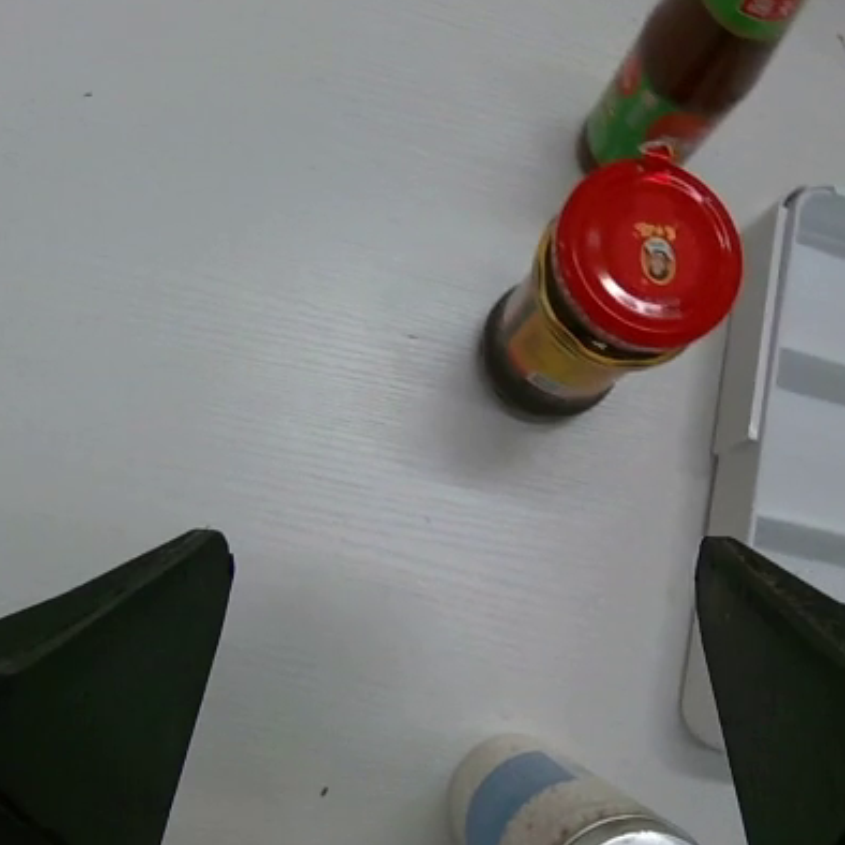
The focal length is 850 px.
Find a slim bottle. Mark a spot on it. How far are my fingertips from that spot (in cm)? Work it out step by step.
Where the fingertips would meet: pixel (457, 553), depth ≈ 14.9 cm
Slim bottle: pixel (706, 43), depth ≈ 31.9 cm
Forward = object depth - fingertip depth = 31.9 - 14.9 = 17.0 cm
Right of the fingertips ≈ 8.9 cm
Down from the fingertips ≈ -17.5 cm
Distance = sqrt(forward^2 + right^2 + down^2) = sqrt(17.0^2 + 8.9^2 + (-17.5)^2) = 26.0 cm
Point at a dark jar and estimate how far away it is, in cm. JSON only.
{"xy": [635, 277], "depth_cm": 27.2}
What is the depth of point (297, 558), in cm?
36.7
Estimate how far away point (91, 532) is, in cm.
35.1
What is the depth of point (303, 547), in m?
0.37
